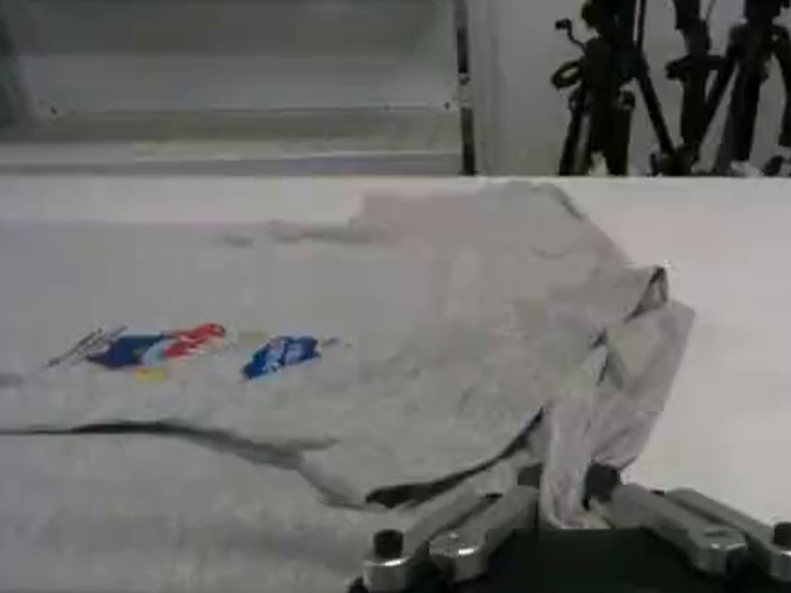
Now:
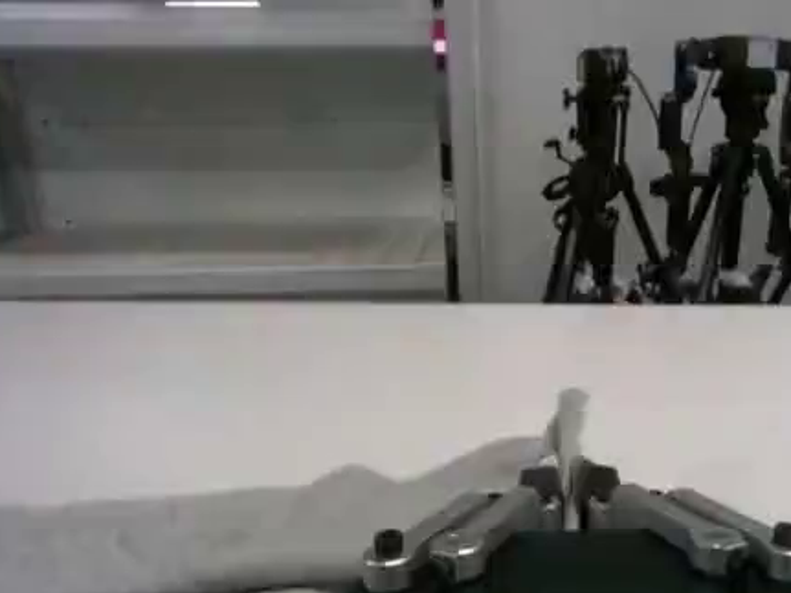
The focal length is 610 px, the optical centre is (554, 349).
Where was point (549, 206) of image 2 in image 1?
[560, 95]
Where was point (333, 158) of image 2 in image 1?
[331, 42]
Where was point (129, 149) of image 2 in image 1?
[112, 30]
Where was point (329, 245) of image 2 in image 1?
[334, 133]
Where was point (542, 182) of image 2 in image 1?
[552, 70]
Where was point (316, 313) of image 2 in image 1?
[347, 185]
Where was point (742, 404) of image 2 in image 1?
[783, 260]
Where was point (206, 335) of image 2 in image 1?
[241, 205]
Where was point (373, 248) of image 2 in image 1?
[380, 137]
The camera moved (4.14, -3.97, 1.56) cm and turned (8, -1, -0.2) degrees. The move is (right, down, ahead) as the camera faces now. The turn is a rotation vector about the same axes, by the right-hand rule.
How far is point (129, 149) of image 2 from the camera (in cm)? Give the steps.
Match in image 1: (112, 30)
Lens distortion: small
Corrected for the turn = (112, 30) rotated by (-8, 1, 0.2) degrees = (154, 133)
Parallax in x = 154 - 129 = 25 px
Pixels from centre = 154 - 554 = -400 px
Depth = (focal length * move right - pixels from centre * move ahead) / parallax = (610 * 4.14 - (-400) * 1.56) / 25 = (2525.4 - (-624)) / 25 = 3149.4 / 25 = 126.0 cm
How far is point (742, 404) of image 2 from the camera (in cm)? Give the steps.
Match in image 1: (783, 260)
Lens distortion: small
Corrected for the turn = (783, 260) rotated by (-8, 1, 0.2) degrees = (793, 346)
Parallax in y = 346 - 404 = -58 px
Pixels from centre = 346 - 349 = -3 px
Depth = (focal length * move down - pixels from centre * move ahead) / parallax = (610 * (-3.97) - (-3) * 1.56) / (-58) = (-2421.7 - (-4.68)) / (-58) = -2417.02 / (-58) = 41.7 cm
